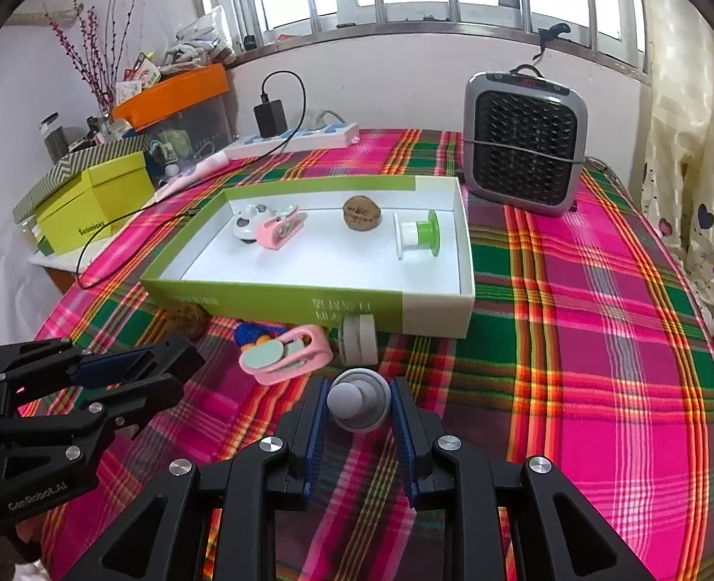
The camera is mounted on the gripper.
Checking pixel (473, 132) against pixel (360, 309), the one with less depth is pixel (360, 309).
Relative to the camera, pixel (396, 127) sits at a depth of 55cm.
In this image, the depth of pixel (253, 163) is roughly 46cm.
